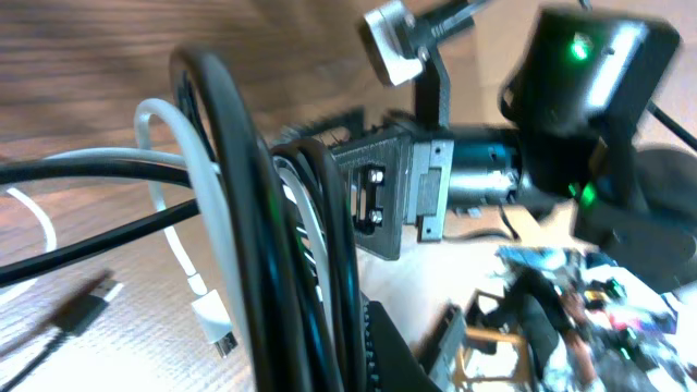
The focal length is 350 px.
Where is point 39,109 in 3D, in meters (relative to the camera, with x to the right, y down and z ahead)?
(-0.167, -0.047, 0.187)

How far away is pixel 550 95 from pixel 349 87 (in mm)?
252

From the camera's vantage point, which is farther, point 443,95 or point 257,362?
point 443,95

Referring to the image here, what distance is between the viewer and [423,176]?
0.615ft

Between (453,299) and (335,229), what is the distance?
63.6 centimetres

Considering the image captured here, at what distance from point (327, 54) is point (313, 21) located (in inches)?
1.40

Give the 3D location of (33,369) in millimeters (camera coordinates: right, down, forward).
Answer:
(-167, 91, 185)

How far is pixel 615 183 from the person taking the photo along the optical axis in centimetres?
18.6

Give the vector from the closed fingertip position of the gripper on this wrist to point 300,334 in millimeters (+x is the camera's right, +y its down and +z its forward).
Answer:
(-7, -11, -38)

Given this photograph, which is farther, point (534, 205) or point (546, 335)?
point (546, 335)

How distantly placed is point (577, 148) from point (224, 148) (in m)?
0.219

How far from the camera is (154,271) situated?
23.3 centimetres

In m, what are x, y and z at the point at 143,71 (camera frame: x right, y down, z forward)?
(-0.136, -0.082, 0.229)

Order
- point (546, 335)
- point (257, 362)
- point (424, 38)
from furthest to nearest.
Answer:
point (546, 335)
point (424, 38)
point (257, 362)

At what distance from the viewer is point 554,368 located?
1.733 m

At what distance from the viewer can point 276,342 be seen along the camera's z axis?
0.055m

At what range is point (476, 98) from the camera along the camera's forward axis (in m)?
0.769

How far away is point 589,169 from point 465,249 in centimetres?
51.6

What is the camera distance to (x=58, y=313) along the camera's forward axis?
7.59 inches

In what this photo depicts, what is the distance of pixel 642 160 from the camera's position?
0.201m

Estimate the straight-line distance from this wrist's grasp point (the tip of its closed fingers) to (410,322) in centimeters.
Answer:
45.4

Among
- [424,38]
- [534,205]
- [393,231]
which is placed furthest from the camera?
[534,205]

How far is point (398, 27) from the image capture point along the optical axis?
0.194 m

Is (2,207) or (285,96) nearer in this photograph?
(2,207)

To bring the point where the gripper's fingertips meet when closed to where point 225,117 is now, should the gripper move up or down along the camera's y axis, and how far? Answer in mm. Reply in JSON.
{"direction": "up", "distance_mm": 48}

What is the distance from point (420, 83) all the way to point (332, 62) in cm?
19.6

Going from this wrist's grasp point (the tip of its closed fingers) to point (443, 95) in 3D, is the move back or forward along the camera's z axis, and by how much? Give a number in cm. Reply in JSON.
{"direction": "forward", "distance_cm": 11.2}
